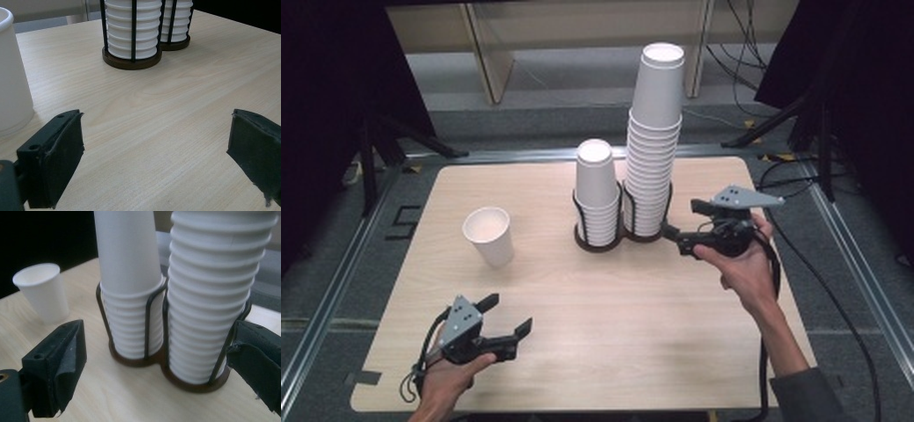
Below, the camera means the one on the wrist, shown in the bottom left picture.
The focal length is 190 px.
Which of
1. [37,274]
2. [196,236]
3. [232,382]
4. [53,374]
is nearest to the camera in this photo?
[53,374]

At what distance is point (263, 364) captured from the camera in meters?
0.07

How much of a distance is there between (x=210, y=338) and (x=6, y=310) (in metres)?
0.49

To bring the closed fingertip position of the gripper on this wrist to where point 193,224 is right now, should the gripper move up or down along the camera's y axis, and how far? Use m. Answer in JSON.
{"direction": "up", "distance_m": 0.081}

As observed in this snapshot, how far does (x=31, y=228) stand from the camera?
743 mm

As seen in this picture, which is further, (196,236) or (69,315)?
(69,315)

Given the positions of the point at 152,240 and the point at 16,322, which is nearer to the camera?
the point at 152,240

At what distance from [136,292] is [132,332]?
65 mm

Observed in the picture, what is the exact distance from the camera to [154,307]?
0.827 ft

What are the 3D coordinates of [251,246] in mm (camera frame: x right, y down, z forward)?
(89, -56, 152)

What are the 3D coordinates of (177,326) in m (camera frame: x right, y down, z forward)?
(0.041, 0.011, 0.212)

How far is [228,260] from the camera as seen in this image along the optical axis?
0.16 metres

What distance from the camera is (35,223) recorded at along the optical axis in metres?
0.75

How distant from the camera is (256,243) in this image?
152 mm

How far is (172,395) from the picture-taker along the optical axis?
26.8 cm

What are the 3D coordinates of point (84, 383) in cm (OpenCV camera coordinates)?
(-8.7, 10.5, 29.6)

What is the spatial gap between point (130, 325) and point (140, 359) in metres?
0.07

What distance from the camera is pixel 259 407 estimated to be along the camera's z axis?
24.3cm

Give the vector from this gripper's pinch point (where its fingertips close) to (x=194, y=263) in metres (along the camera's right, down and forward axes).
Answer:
(0.039, -0.053, 0.056)

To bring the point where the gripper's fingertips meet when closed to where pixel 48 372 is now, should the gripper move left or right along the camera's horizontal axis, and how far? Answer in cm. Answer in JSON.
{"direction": "left", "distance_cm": 3.9}

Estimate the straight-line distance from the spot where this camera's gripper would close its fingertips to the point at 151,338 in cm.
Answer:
17.5

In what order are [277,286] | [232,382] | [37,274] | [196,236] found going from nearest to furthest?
[196,236]
[232,382]
[37,274]
[277,286]

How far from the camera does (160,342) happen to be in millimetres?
313

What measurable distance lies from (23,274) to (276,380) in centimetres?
43.6

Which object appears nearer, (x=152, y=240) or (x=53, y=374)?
(x=53, y=374)

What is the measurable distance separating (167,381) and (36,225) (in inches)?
31.36

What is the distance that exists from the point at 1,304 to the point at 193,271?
1.709 feet
